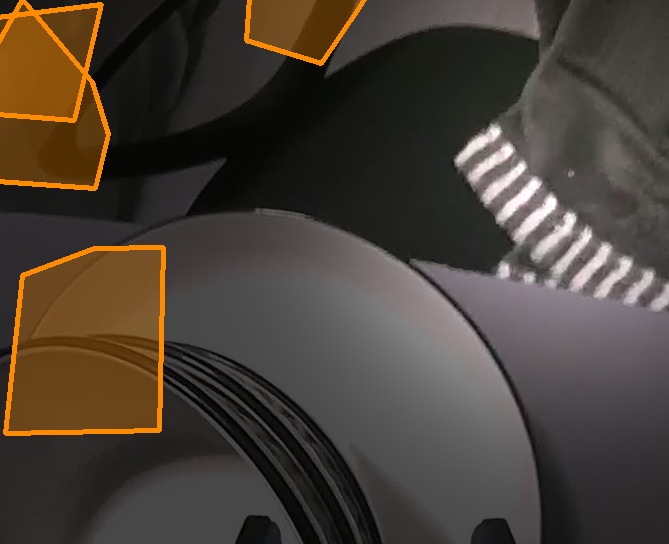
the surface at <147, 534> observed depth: 139 mm
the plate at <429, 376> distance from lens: 156 mm
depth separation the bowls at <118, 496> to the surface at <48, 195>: 653 mm
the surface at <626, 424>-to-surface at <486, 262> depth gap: 233 mm
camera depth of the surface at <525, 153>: 405 mm
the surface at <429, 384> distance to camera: 156 mm
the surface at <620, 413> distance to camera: 179 mm
